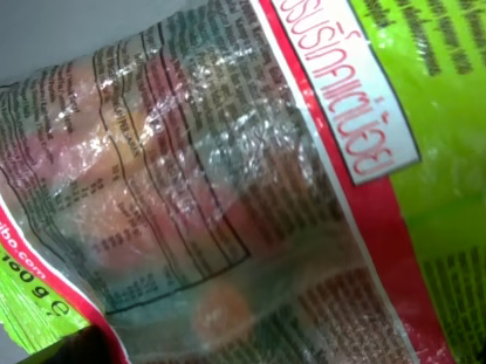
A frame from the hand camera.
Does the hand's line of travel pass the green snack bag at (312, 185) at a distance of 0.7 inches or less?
no
